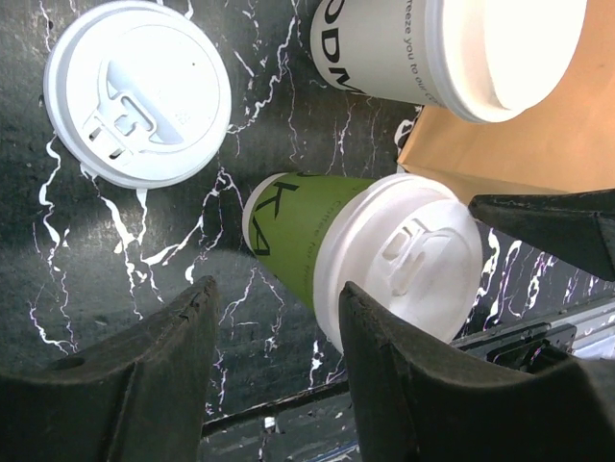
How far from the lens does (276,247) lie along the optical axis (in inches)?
8.48

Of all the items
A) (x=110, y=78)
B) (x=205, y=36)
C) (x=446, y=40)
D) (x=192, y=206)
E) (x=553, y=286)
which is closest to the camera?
(x=446, y=40)

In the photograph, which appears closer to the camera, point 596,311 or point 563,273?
point 563,273

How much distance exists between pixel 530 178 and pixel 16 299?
0.281 m

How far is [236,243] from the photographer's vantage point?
262 millimetres

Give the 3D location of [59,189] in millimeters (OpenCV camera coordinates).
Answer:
(-122, -21, 197)

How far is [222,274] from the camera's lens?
262 millimetres

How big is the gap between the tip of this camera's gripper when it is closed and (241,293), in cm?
13.2

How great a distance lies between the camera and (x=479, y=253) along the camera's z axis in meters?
0.195

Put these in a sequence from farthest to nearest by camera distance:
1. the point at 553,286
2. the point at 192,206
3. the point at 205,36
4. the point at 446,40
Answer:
the point at 553,286
the point at 192,206
the point at 205,36
the point at 446,40

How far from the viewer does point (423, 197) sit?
0.172 m

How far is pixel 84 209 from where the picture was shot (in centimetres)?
20.6

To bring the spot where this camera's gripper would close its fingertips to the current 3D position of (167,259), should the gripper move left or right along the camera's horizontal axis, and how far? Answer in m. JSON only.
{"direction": "left", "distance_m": 0.071}

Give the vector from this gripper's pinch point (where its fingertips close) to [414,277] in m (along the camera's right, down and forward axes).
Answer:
(0.056, 0.001, 0.029)

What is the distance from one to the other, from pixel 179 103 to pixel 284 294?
0.149 meters

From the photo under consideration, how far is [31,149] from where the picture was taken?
0.609ft

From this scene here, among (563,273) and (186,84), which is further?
(563,273)

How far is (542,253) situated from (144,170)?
465mm

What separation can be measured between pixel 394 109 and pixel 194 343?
24.9 centimetres

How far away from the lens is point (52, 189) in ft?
0.640

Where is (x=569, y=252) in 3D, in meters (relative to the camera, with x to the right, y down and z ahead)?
(0.108, 0.009, 0.177)

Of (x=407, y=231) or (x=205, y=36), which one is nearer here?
(x=407, y=231)

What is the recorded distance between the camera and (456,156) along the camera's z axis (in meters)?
0.283

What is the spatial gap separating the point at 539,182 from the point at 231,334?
208mm

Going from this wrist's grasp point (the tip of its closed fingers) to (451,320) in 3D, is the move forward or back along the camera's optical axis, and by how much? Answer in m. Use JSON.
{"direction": "forward", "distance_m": 0.048}

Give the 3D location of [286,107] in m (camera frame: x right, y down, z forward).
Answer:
(-0.013, -0.076, 0.256)

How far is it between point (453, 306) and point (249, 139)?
5.74 inches
